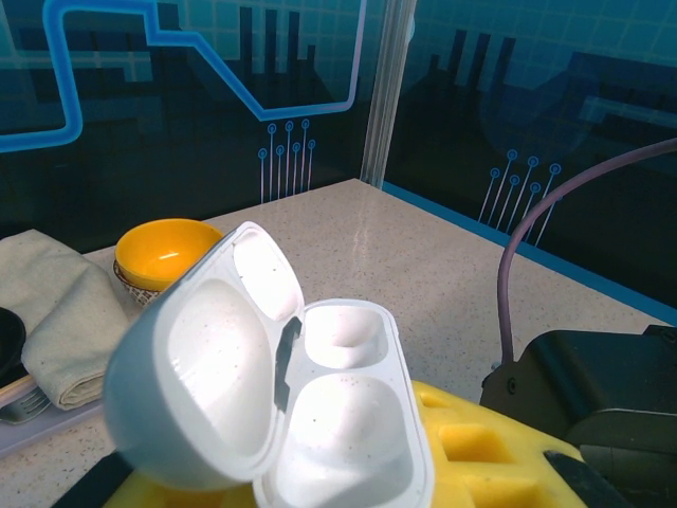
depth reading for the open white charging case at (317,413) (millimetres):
62
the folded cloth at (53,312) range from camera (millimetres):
375
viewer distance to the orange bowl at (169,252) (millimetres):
466
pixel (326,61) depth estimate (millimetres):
694
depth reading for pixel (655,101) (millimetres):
542
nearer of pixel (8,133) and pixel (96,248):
pixel (8,133)
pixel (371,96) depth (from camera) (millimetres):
812
